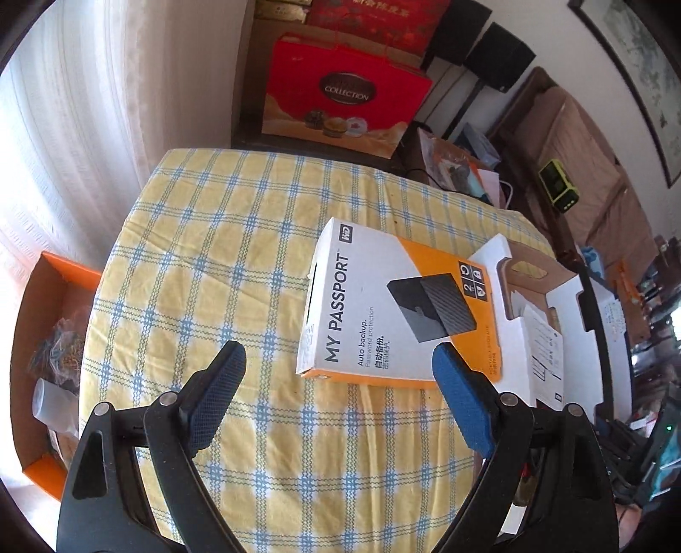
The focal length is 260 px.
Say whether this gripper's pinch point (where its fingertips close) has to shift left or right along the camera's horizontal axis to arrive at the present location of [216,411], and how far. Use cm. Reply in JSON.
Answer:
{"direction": "left", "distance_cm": 4.2}

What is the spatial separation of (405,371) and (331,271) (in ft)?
0.240

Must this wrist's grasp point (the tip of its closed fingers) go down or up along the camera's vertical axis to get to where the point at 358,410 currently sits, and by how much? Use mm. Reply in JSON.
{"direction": "down", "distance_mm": 57}

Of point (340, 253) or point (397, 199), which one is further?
point (397, 199)

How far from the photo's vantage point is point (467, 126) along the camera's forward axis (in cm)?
88.1

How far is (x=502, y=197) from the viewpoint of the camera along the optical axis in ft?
2.315

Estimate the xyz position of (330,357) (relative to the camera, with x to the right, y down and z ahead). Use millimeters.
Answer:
(-4, 43, 132)

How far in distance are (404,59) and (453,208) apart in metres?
0.424

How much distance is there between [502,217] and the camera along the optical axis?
32.1 centimetres

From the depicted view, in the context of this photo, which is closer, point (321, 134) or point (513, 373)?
point (513, 373)

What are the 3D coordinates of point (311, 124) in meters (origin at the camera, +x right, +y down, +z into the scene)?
(-0.060, -0.335, 0.518)

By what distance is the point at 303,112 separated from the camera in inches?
19.25

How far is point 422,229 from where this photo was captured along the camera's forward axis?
26.1 centimetres

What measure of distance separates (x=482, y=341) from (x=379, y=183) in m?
0.191

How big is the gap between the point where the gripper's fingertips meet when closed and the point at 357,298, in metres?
0.033

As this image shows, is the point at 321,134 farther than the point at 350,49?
Yes

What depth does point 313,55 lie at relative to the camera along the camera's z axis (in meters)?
0.366

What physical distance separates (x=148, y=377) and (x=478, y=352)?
8.91 inches

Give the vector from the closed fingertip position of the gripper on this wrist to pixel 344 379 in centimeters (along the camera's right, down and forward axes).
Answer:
(0.4, 2.6, 1.4)

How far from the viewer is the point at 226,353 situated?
3.63 inches

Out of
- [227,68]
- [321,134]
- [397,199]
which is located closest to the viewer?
[397,199]

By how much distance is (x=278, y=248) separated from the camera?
202mm

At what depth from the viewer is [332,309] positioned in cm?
14.6

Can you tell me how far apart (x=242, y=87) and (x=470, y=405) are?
0.679 metres

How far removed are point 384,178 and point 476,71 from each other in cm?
75.0

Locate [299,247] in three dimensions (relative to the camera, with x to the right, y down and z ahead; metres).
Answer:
(-0.031, -0.022, 0.207)

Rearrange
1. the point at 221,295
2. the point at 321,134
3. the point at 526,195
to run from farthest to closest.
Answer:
the point at 526,195 > the point at 321,134 > the point at 221,295
